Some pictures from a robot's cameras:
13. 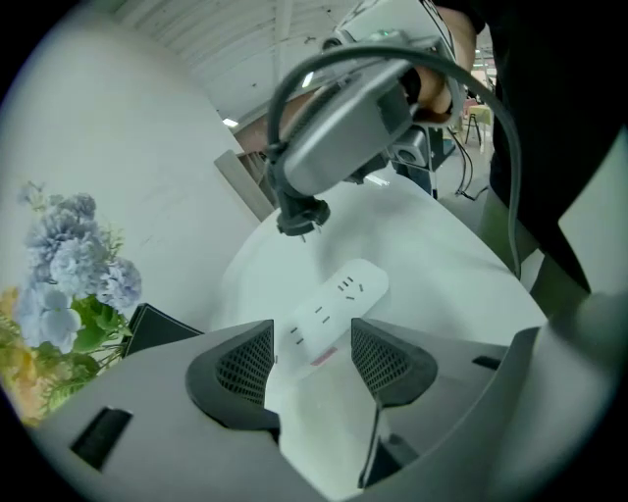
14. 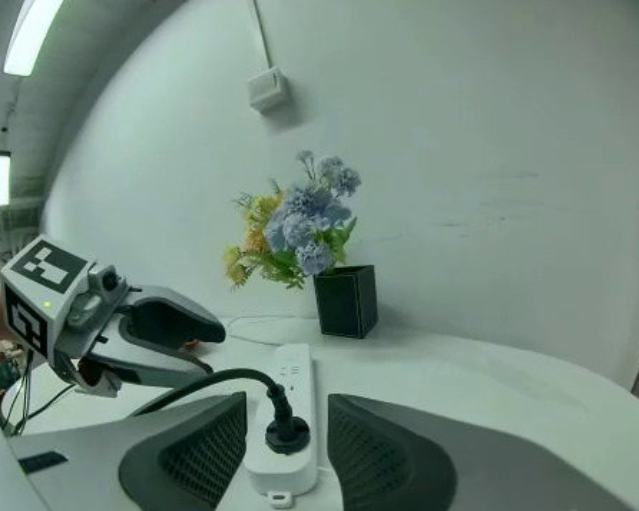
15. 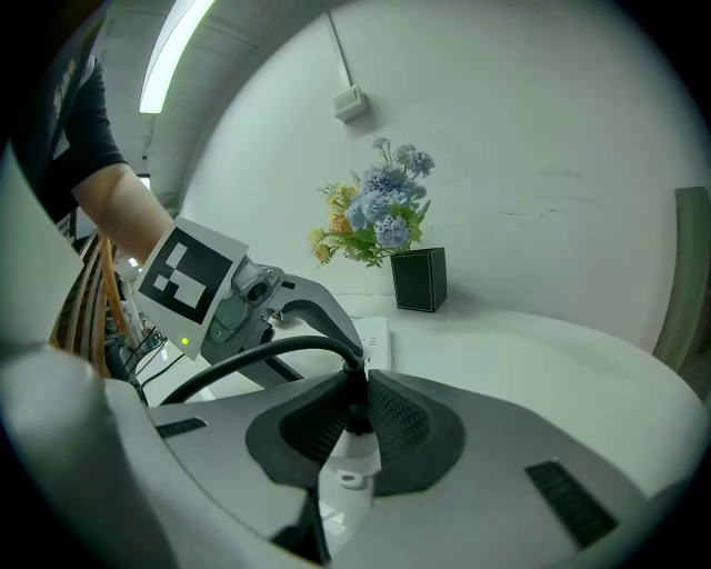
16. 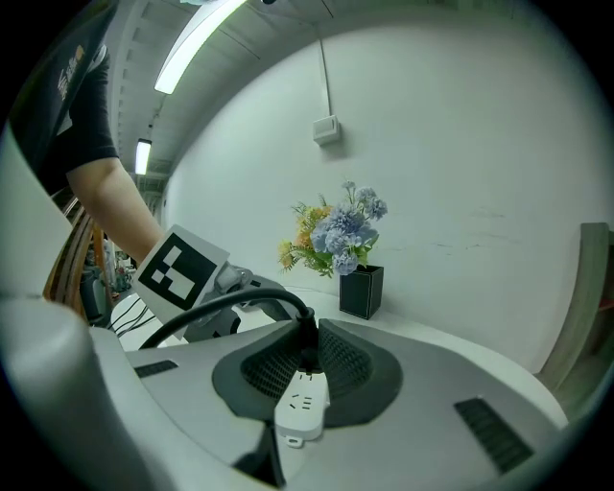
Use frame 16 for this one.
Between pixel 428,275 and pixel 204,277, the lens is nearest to pixel 204,277.
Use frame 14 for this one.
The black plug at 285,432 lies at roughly 130 mm from the camera.
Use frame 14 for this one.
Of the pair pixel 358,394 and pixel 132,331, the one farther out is pixel 358,394.
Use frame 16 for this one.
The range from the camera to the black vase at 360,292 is 338 mm.
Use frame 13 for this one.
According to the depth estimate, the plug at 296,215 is 103 mm from the camera.
